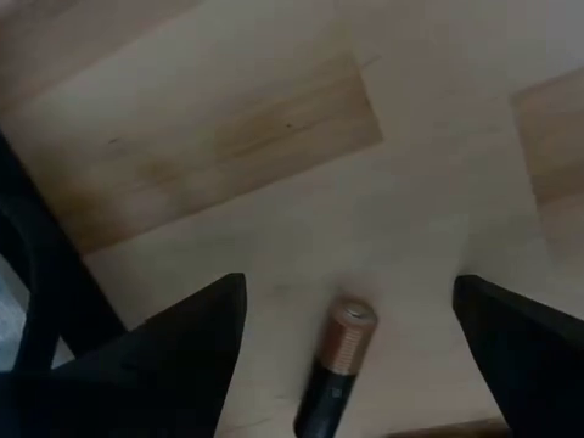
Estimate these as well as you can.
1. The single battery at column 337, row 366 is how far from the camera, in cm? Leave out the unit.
11.6
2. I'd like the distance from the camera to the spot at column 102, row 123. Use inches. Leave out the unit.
4.2
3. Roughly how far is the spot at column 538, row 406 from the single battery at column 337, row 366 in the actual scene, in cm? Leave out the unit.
5.6
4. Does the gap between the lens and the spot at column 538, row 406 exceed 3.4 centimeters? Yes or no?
yes
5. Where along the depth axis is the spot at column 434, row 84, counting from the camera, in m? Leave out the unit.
0.086
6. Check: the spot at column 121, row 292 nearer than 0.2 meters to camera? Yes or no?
yes
